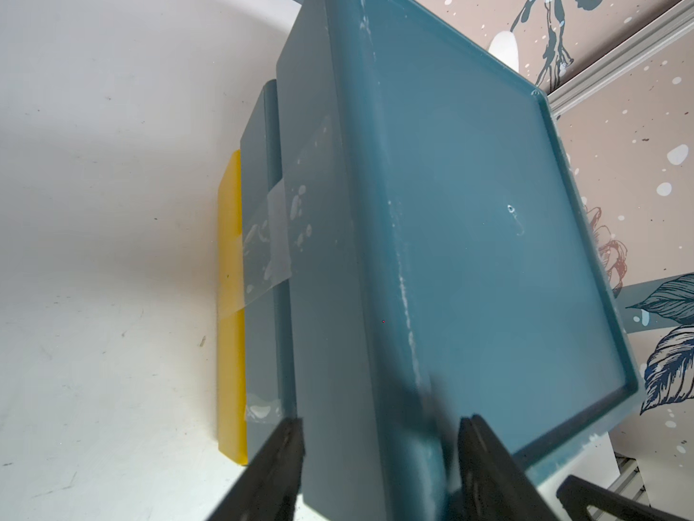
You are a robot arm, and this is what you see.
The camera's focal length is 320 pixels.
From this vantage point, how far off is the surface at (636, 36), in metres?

About 0.556 m.

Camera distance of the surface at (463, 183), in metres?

Close to 0.143 m.

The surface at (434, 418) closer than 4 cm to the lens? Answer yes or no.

no

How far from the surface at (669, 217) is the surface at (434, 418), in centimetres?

It's about 74.3 cm.

